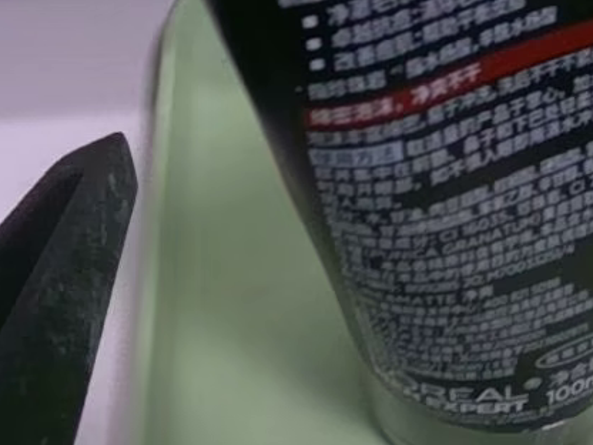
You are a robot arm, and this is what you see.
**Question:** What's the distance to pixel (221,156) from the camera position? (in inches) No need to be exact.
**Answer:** 8in.

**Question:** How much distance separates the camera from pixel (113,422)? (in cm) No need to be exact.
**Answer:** 18cm.

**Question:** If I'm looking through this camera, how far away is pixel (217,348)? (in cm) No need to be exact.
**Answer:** 18cm.

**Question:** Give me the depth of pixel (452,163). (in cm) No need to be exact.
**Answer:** 10cm.

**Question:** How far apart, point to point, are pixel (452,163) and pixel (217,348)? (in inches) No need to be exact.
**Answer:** 4in.

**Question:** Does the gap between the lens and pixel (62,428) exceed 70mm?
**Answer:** Yes.

